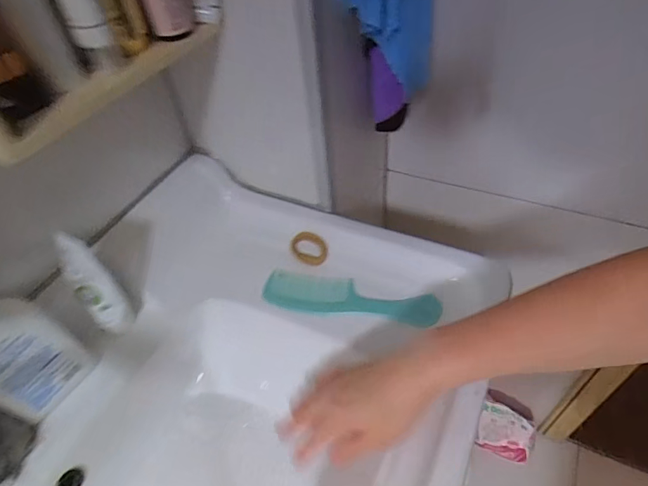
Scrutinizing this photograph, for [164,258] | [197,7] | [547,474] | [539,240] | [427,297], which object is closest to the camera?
[197,7]

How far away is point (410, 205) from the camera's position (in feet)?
2.67

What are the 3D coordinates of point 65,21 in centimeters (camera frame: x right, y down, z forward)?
(-20.3, -17.3, 33.0)

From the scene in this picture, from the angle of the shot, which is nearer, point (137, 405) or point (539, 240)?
point (137, 405)

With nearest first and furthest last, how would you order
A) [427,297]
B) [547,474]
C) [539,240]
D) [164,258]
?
[427,297] → [164,258] → [539,240] → [547,474]

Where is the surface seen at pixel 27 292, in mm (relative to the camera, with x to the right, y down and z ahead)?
(-306, 51, 435)

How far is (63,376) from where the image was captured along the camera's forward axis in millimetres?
449

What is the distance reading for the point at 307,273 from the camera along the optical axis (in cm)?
57.0

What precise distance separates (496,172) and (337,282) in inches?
15.30

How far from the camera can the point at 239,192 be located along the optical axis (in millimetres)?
620

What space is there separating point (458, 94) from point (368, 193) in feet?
0.80

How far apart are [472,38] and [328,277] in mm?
385

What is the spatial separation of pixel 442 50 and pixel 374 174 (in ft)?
0.85

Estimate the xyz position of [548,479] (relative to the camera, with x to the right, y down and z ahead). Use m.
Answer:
(0.598, 0.632, 1.123)

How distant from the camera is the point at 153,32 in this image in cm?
39.6

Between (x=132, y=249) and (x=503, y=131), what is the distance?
23.64 inches

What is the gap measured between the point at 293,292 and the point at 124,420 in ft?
0.83

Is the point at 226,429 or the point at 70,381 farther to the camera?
the point at 226,429

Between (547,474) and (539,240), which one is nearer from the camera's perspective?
(539,240)

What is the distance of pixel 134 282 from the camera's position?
0.53 meters

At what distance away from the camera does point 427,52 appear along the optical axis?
589mm

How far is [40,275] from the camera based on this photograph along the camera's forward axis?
0.44 meters

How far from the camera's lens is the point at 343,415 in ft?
1.17
